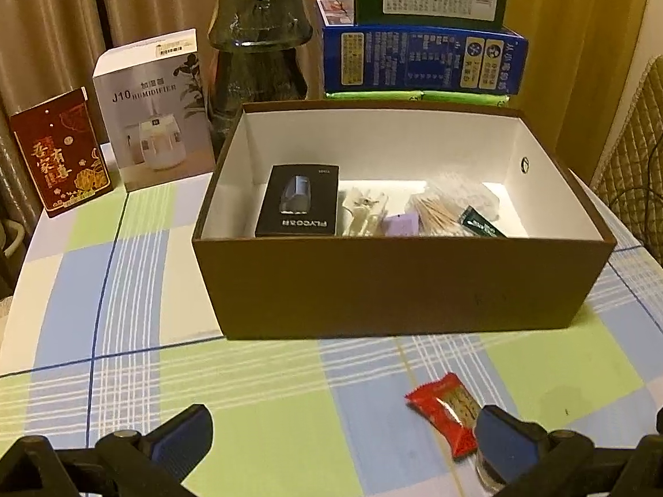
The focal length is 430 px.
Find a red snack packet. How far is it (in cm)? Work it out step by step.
Pixel: (446, 412)
Endpoints: (435, 428), (473, 396)
Span in pixels = sqrt((473 - 435)^2 + (428 - 396)^2) = 50 px
Actual span ≈ 3.9 cm
Depth = focal length * actual span / span in pixels = 430 * 3.9 / 50 = 33.5 cm
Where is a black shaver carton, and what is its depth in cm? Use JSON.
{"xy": [298, 201], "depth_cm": 44.1}
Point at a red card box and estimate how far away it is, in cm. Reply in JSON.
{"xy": [62, 152], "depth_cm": 44.3}
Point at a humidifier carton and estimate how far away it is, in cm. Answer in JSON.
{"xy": [154, 112], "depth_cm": 46.3}
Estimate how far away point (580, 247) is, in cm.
30.7
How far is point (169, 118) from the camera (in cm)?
47.7
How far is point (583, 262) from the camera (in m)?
0.322
